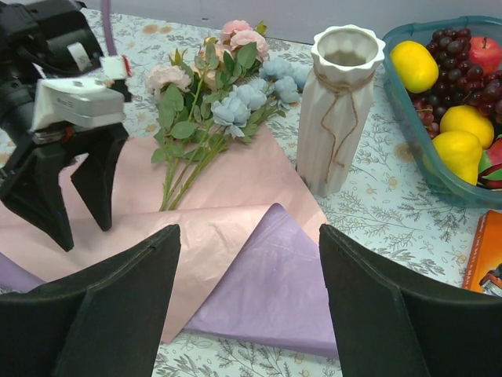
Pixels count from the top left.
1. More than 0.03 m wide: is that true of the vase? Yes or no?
yes
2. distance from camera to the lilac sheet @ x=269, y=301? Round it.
0.37 m
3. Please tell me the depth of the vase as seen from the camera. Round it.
0.33 m
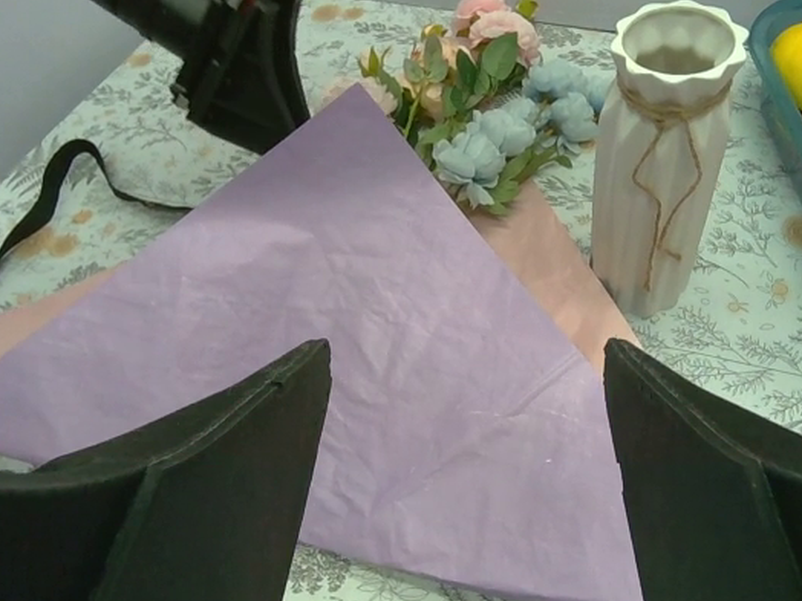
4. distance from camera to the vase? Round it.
0.35 m
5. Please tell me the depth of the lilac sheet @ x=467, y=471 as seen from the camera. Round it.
0.43 m
